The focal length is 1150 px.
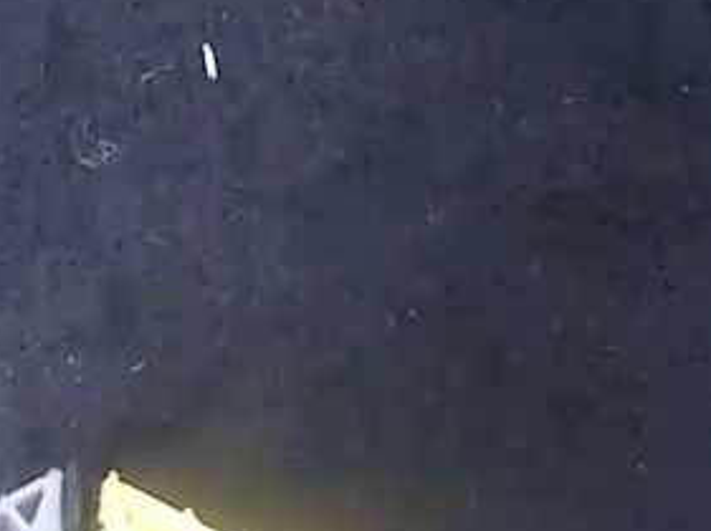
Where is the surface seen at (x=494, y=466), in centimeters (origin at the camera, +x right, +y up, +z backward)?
(1.7, -2.4, -14.1)

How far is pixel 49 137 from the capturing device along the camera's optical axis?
0.438 ft

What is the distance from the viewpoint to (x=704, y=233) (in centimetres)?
15.0

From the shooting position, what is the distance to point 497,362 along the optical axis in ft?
0.469

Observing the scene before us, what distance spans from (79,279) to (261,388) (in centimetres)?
2.5

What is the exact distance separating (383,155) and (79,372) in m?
0.045

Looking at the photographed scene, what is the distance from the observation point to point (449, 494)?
0.140 m

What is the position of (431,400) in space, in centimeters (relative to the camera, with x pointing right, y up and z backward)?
(0.9, -1.6, -14.1)

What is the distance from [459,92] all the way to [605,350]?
0.036m

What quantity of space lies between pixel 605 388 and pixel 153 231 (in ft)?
0.191

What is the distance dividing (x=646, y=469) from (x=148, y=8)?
8.2cm

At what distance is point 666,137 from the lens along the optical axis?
0.494 ft

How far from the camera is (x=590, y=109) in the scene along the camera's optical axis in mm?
149

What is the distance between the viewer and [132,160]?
13.6cm

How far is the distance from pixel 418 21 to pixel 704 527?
0.232ft

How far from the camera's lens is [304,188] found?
140mm

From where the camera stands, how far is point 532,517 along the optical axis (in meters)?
0.142

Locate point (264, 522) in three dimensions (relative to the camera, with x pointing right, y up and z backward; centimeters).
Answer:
(-1.1, -3.0, -13.4)
